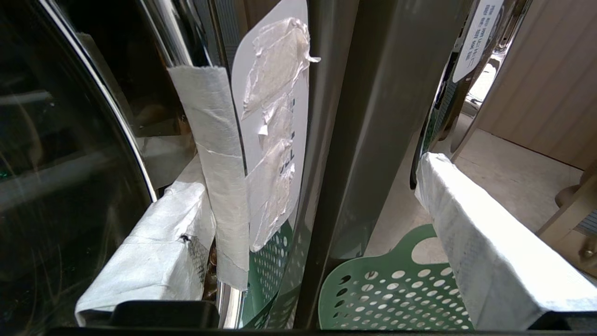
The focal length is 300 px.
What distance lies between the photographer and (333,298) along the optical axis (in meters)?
0.367

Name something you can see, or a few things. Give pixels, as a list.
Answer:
- taped white label (273, 117)
